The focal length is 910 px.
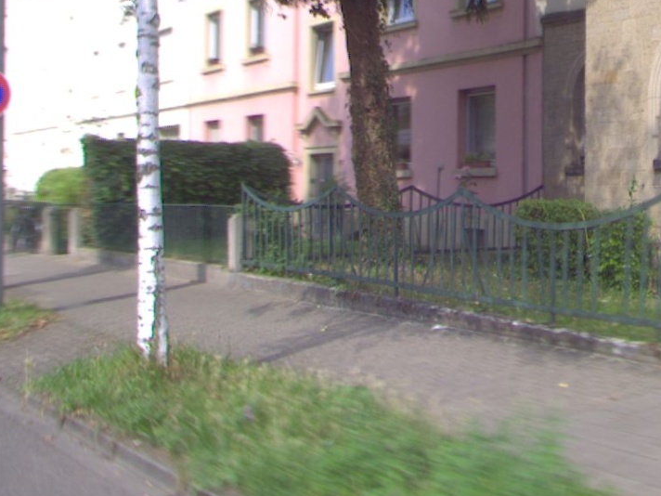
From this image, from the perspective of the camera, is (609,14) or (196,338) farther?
(609,14)

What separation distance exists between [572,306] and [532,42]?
27.0ft

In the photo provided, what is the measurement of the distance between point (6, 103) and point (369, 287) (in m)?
4.68

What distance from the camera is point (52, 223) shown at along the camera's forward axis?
21.4m

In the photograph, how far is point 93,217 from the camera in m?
19.3

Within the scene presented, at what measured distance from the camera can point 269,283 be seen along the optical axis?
42.0 ft

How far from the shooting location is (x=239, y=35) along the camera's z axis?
1081 inches

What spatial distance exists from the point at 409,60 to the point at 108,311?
10271 millimetres

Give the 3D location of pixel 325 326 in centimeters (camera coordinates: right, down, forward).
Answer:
(-2, 78, 984)

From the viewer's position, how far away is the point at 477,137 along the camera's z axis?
19.1 meters

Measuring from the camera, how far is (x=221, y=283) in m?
14.0

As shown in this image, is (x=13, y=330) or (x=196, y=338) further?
(x=13, y=330)

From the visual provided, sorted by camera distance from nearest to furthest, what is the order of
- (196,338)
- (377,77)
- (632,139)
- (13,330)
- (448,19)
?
1. (196,338)
2. (13,330)
3. (632,139)
4. (377,77)
5. (448,19)

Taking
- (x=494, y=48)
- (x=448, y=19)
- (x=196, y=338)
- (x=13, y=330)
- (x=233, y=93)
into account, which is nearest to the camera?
(x=196, y=338)

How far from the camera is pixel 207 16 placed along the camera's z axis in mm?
29387

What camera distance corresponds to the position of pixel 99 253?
18.8m

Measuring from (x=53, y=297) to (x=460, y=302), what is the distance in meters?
5.82

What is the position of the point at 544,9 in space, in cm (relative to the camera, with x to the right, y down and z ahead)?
(395, -427, 1642)

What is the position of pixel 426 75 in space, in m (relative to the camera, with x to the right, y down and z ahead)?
(2.08, -3.58, 19.63)

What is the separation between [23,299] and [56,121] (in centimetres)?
3082

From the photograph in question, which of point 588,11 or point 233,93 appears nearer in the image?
point 588,11

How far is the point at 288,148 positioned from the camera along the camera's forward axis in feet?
81.8

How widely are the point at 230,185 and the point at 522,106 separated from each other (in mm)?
6748
